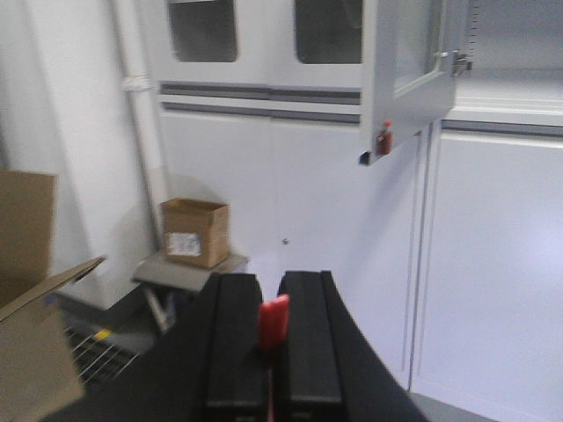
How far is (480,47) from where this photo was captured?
1.274m

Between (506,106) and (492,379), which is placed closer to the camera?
(506,106)

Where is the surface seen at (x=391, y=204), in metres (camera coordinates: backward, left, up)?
(-1.156, -0.318, -0.033)

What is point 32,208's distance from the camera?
91.6cm

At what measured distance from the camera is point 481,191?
1.030 m

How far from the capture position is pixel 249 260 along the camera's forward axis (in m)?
1.496

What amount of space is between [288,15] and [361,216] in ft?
1.864

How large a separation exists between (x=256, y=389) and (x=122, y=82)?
1.538 metres

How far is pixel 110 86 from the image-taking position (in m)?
1.488

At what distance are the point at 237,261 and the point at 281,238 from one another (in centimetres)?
19.1

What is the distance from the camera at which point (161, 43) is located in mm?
1329

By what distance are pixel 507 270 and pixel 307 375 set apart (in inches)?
45.56

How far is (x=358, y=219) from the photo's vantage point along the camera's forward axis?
122.3 cm

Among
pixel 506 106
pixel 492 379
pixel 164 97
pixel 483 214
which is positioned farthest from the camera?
pixel 164 97

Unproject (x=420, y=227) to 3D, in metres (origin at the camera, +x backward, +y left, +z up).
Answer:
(-1.143, -0.388, -0.093)

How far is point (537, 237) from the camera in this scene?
3.309ft

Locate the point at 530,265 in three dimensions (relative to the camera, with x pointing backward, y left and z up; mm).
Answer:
(-1041, -613, -174)

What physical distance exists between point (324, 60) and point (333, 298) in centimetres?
106.6

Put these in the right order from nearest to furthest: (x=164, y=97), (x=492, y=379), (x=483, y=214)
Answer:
(x=483, y=214)
(x=492, y=379)
(x=164, y=97)

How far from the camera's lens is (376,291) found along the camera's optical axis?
1.289m

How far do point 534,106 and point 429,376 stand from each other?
0.843 metres

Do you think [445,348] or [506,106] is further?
[445,348]

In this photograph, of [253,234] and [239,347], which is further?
[253,234]
